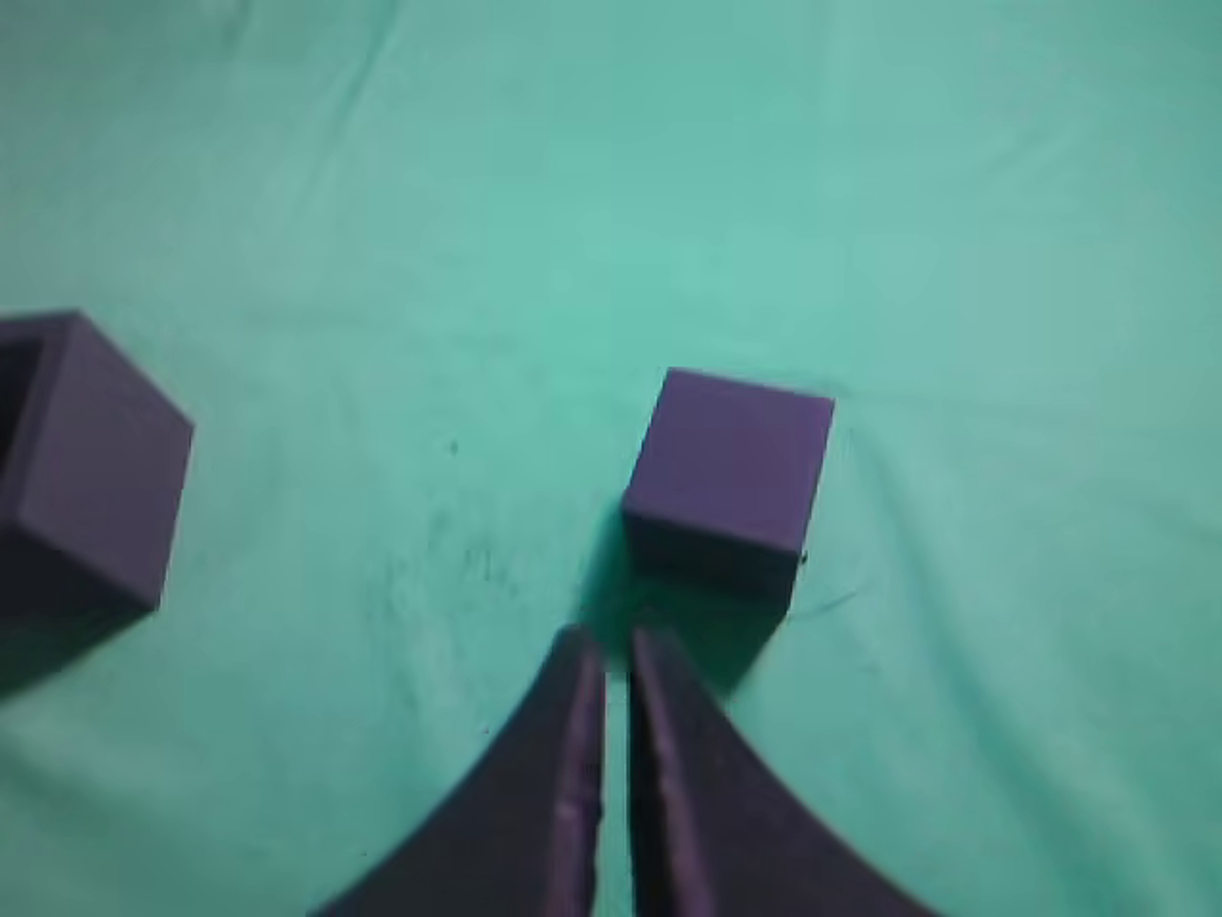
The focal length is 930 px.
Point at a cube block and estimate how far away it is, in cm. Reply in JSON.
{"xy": [732, 478], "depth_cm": 28.2}
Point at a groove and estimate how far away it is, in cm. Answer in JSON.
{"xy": [75, 470], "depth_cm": 28.8}
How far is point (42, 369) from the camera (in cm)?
28.9
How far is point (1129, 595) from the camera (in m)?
0.306
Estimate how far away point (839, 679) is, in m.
0.302
